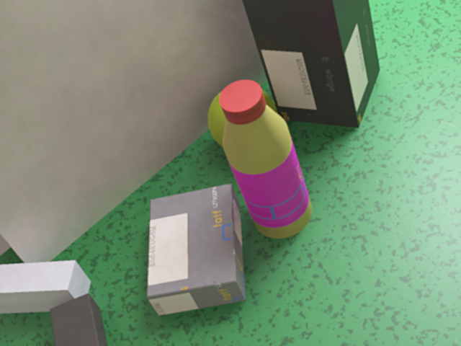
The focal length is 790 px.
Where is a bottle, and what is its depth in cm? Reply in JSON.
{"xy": [263, 161], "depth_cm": 55.8}
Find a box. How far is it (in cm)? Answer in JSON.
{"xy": [195, 251], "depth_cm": 60.5}
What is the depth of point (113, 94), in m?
0.633
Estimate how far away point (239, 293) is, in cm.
59.2
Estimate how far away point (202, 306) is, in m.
0.604
